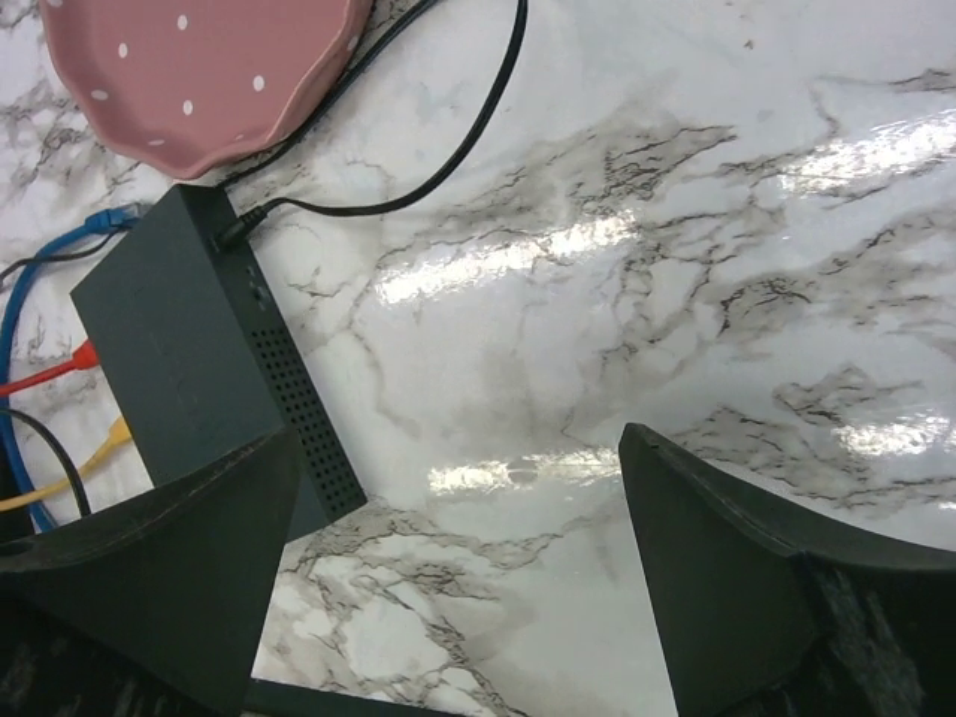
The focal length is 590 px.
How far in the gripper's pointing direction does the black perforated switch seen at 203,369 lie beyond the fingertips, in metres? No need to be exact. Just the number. 0.08
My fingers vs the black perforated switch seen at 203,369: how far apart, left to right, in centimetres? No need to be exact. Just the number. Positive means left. 12
